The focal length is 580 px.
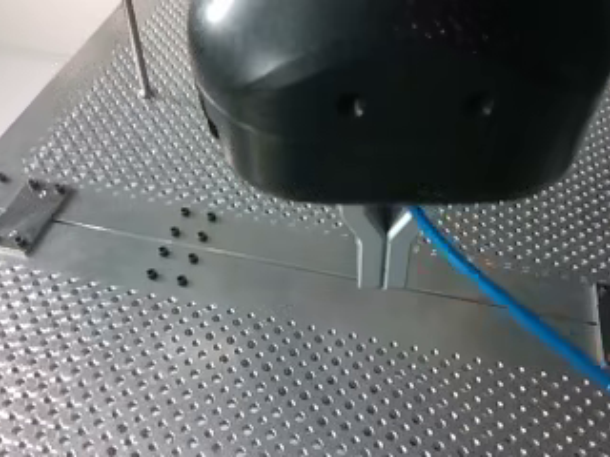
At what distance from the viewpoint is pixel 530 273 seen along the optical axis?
602mm

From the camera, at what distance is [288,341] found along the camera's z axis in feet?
1.78

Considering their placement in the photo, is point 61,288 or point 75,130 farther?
point 75,130

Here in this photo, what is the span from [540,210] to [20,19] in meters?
1.86

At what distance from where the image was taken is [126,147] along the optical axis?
2.354 feet

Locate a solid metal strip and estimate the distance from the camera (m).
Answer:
[256,277], 0.591 m

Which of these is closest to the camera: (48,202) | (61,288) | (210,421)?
(210,421)

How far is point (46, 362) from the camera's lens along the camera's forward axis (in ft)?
1.71

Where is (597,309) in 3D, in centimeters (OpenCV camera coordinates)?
(29.6, 8.2, 56.9)

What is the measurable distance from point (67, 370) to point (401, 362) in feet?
0.97

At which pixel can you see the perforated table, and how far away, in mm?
[122, 381], 514 mm

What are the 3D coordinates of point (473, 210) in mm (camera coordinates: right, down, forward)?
(195, -21, 662)

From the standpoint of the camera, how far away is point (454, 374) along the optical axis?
0.52 meters

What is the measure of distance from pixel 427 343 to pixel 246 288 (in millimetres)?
186

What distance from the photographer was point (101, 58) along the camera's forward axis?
2.765 feet

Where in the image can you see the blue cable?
(542, 330)

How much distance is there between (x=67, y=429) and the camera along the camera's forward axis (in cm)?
48.2

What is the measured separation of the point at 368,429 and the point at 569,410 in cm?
18.1

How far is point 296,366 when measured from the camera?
1.717 ft

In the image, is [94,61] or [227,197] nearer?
[227,197]
